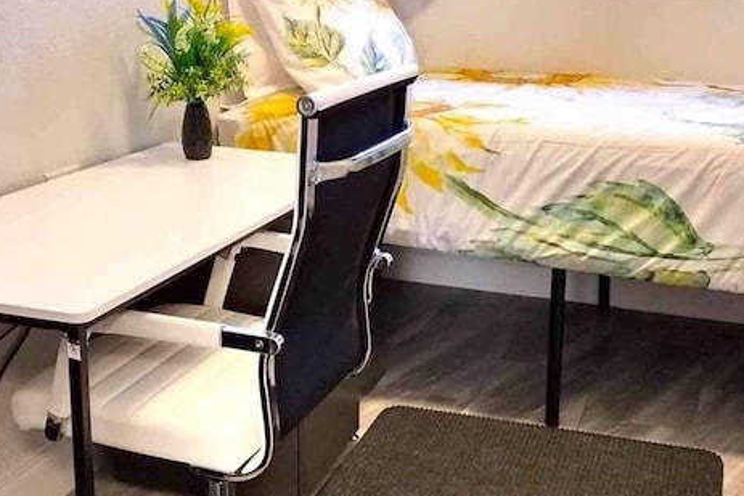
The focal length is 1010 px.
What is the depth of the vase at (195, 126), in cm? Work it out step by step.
Edges: (196, 99), (198, 161)
True size ≈ 14.7 cm
Size in the image = √((198 − 196)² + (161 − 99)²) = 62 px
Depth = focal length × true size ÷ size in the image = 1010 × 14.7 ÷ 62 = 239.5 cm
